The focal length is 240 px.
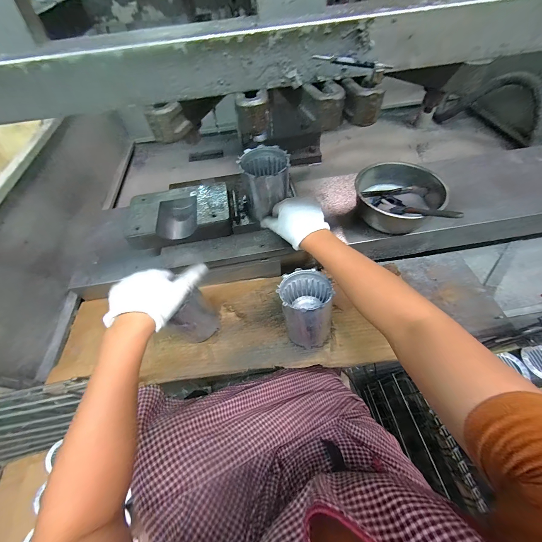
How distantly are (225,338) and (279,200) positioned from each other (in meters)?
0.297

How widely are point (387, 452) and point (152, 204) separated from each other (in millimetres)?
692

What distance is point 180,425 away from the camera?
38.4 cm

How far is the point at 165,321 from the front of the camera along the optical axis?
1.076ft

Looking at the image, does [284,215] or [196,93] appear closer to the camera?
[196,93]

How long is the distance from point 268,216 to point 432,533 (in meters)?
0.459

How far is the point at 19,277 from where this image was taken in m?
0.491

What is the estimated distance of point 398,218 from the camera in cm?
50.1

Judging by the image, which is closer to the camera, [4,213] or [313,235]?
[313,235]

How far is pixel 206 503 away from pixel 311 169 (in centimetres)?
95.6

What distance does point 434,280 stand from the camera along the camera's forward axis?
535 mm

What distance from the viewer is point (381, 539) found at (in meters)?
0.216

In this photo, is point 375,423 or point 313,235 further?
point 375,423

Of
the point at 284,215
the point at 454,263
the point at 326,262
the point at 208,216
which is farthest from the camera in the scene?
the point at 454,263

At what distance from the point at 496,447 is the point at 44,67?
46.7cm

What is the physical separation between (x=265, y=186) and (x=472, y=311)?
19.09 inches

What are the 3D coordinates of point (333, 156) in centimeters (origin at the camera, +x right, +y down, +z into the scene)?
(24.8, -45.0, 96.1)

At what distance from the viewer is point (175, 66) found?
0.660 ft

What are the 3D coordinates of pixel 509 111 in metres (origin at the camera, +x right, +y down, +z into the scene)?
(0.868, -0.581, 0.888)

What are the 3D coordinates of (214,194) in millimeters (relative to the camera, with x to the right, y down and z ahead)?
(-124, -168, 537)

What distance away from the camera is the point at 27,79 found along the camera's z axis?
0.195m

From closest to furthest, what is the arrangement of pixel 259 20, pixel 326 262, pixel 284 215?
pixel 259 20
pixel 326 262
pixel 284 215

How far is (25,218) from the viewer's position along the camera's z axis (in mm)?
520
